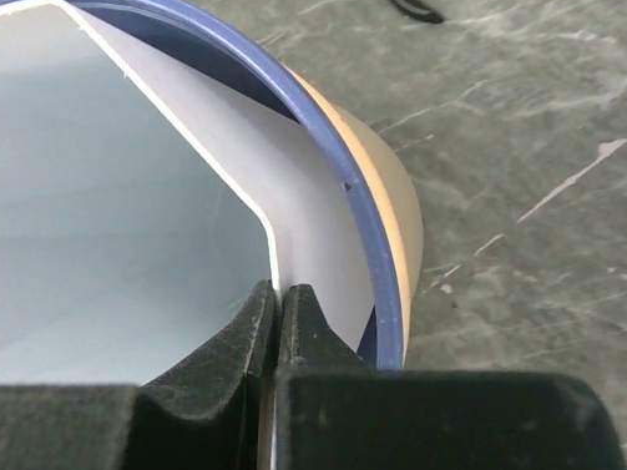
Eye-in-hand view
**Question:** From where this photo was taken, how far away is the spot at (39, 443)? Reply in plain English.
**Answer:** 31 mm from the camera.

**Question:** What's the depth to the spot at (314, 392)? Reply in plain English.
**Answer:** About 33 mm from the camera.

**Question:** What depth does the camera see the spot at (332, 132) at? Reply in plain English.
**Answer:** Looks like 162 mm.

**Question:** How far is the spot at (175, 192) from where the picture was taken? Reply in plain English.
**Answer:** I'd estimate 333 mm.

**Question:** Which one is farther, camera-wise: the spot at (92, 345) or the spot at (535, 273)? Reply in plain English.
**Answer:** The spot at (535, 273) is further away.

**Question:** Could you estimate how far the spot at (408, 76) is from the camera? Reply in plain English.
**Answer:** Looks like 471 mm.

